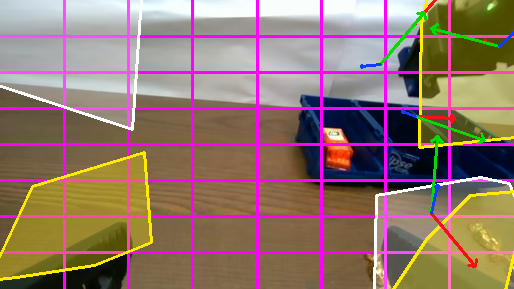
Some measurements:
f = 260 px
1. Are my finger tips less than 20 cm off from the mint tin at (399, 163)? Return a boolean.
False
